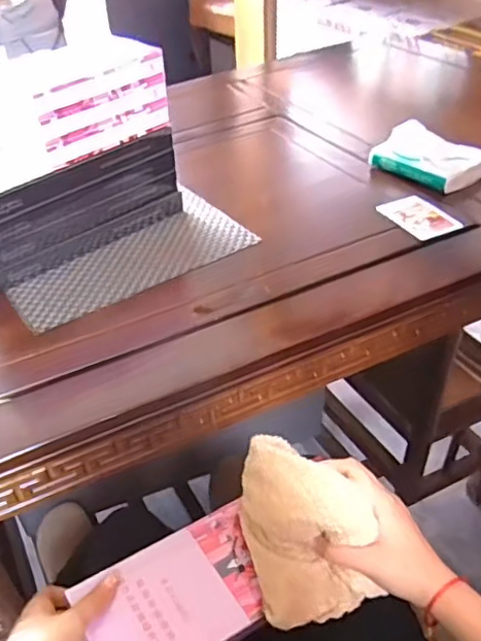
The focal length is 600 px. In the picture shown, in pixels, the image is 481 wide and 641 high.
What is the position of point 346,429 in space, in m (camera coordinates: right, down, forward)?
(0.212, 0.221, 1.207)

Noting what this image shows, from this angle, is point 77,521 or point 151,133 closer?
point 151,133

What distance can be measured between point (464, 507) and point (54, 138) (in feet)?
3.49

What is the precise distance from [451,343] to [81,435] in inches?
22.12

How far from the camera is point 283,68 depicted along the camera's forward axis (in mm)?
2568

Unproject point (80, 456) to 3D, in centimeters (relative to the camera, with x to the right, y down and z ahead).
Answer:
(-14.9, 12.6, 53.5)

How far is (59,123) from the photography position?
61.9cm

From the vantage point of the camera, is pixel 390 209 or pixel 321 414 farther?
pixel 321 414

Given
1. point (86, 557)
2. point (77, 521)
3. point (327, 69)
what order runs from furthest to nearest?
point (327, 69) > point (77, 521) > point (86, 557)

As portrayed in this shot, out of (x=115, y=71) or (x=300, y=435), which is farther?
(x=300, y=435)

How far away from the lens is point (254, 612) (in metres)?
0.47

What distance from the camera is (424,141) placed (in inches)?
30.92

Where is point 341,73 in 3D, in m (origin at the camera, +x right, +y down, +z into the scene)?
(0.359, -0.887, 2.316)

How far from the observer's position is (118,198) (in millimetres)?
736

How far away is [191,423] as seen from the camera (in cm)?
58.0

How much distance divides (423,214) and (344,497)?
15.83 inches

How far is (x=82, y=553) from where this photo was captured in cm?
59.8

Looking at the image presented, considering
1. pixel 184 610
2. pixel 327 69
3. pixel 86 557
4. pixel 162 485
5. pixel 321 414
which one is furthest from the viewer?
pixel 327 69

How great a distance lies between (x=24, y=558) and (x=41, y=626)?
0.65 metres

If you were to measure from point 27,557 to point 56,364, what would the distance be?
1.953ft

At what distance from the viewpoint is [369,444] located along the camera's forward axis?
1.17m

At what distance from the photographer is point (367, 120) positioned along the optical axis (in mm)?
2323

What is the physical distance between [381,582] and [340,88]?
2174 millimetres
